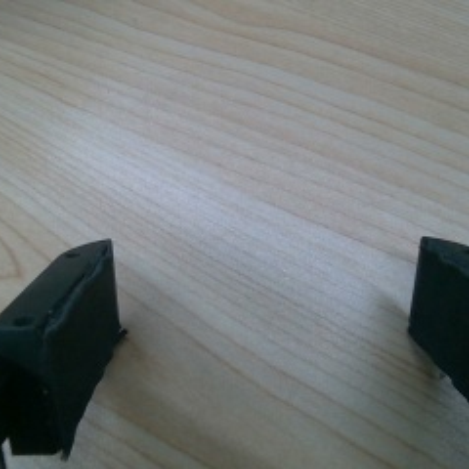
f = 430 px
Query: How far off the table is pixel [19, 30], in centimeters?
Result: About 0.0 cm.
